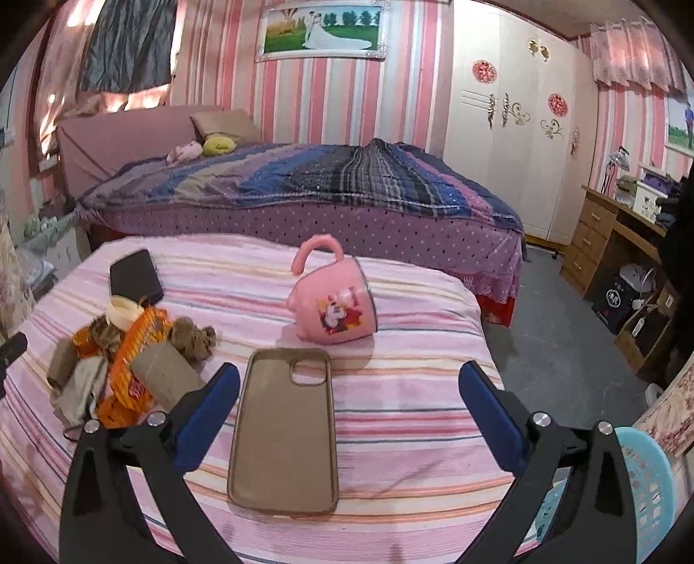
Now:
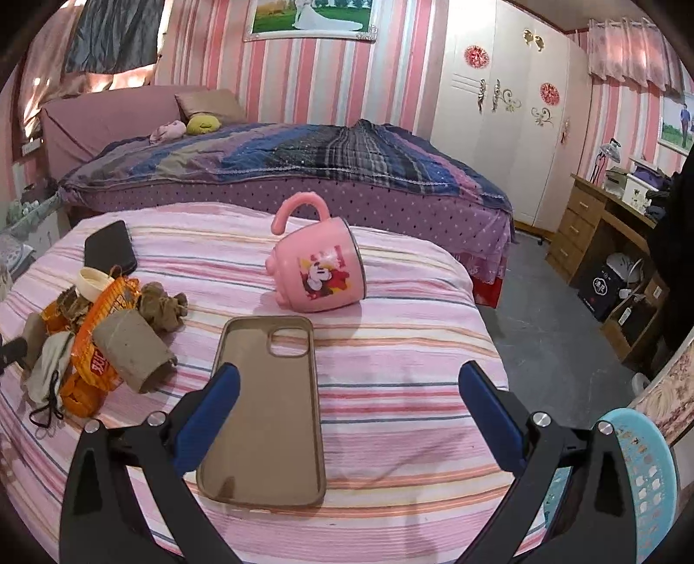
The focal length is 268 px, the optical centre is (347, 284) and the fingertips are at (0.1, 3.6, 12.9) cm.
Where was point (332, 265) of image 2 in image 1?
[347, 305]
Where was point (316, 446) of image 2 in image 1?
[332, 462]
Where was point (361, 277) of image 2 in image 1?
[372, 314]
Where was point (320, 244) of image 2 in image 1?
[336, 285]
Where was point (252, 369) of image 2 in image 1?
[275, 396]
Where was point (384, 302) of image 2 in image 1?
[394, 334]
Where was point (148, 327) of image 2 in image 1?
[182, 358]
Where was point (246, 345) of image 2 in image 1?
[270, 375]
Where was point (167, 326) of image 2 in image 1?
[198, 355]
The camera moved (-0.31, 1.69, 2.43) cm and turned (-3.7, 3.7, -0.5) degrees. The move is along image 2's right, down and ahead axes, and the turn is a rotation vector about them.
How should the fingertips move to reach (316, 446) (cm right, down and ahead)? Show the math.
Same point in image 1: (332, 462)
Lens distortion: too large to triangulate
Estimated depth ≈ 14.0 cm
Right of the camera ≈ -1.9 cm
Down from the camera ≈ 9.8 cm
From the fingertips = (right, down, depth) - fingertips = (-1.9, 9.8, 14.0) - (0.1, 3.6, 12.9) = (-2.0, 6.2, 1.1) cm
If I closed now, would that point be between the fingertips? no
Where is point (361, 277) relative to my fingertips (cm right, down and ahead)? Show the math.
Same point in image 1: (372, 314)
Lens distortion: small
Corrected for the turn = (372, 314) rotated by (3.7, -3.7, 0.5) degrees = (354, 297)
Shift in y = 297 - 277 = 20 px
Pixels from centre = 297 - 284 = 13 px
Depth = (focal length · move down - pixels from centre · move ahead) / shift = (268 · 1.69 - 13 · 2.43) / 20 = (452.92 - 31.59) / 20 = 421.33 / 20 = 21.1 cm
Right of the camera = (x - centre x) · depth / focal length = (361 - 347) · 21.1 / 268 = 1.1 cm
Down from the camera = (y - centre y) · depth / focal length = (277 - 284) · 21.1 / 268 = -0.6 cm
From the fingertips = (right, down, depth) - fingertips = (1.1, -0.6, 21.1) - (0.1, 3.6, 12.9) = (1.0, -4.2, 8.2) cm
If I closed now, would that point be between the fingertips? no
